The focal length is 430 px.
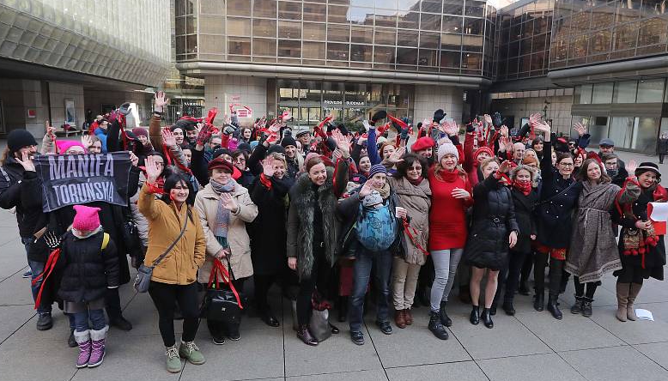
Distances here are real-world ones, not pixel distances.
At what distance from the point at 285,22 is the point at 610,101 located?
1033 inches

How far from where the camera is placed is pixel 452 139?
6315 mm

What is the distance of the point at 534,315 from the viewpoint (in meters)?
5.02

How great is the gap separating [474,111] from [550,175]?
49.5 metres

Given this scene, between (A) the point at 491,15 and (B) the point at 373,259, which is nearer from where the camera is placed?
(B) the point at 373,259

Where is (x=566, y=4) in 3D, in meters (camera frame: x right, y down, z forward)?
(17.85, -14.29, 32.84)

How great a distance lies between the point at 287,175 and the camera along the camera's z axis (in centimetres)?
458

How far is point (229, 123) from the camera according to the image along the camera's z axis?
8837 mm

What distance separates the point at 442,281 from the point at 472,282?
440mm

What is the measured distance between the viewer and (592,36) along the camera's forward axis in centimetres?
3018

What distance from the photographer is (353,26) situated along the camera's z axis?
3859 cm

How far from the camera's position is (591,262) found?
195 inches

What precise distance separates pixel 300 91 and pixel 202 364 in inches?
1555

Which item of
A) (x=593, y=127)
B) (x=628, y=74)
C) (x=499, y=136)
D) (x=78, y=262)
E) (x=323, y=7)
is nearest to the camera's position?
(x=78, y=262)

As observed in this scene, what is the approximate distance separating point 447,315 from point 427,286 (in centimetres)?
62

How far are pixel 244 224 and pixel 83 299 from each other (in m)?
1.54

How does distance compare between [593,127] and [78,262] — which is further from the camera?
[593,127]

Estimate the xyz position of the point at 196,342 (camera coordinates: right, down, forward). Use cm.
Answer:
(-136, 151, 421)

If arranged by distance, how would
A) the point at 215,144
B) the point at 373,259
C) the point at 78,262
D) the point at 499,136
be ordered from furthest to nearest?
the point at 499,136 → the point at 215,144 → the point at 373,259 → the point at 78,262

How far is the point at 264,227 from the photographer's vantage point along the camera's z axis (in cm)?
438

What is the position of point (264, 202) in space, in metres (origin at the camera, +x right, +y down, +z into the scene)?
(-0.70, 0.13, 4.30)

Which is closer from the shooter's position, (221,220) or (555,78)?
(221,220)

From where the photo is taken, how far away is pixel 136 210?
462cm
